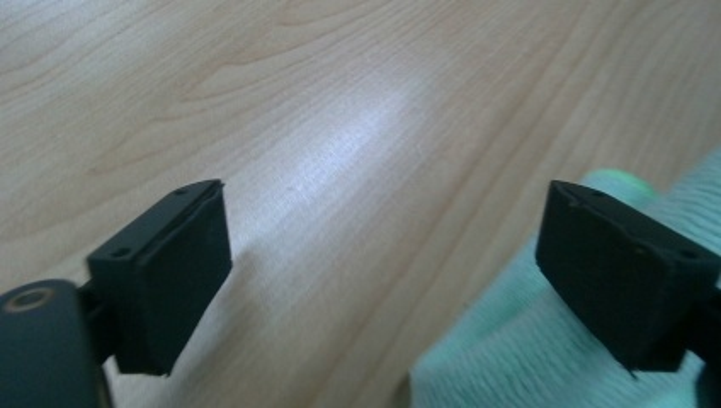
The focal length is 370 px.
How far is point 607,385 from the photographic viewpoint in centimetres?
8.8

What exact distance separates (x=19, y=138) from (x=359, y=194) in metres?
0.12

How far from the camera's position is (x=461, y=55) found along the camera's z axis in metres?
0.17

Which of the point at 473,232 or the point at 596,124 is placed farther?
the point at 596,124

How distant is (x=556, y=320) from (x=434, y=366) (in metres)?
0.04

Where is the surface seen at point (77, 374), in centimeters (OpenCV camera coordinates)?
(-3.7, 2.2, 4.8)

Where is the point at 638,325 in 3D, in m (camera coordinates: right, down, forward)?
(0.050, 0.022, 0.066)

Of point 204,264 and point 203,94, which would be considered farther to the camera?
point 203,94

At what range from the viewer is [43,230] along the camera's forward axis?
0.12m

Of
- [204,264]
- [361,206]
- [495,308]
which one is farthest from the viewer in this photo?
[361,206]

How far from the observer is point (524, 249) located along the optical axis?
144 mm

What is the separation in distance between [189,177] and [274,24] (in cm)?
7.6

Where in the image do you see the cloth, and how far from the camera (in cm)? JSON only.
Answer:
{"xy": [510, 357], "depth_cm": 9.4}

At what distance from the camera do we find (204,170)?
5.19 inches

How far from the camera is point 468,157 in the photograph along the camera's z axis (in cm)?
15.3

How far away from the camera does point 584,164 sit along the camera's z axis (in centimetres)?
16.4

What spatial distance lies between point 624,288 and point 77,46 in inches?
7.38

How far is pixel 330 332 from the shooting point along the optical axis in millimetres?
123
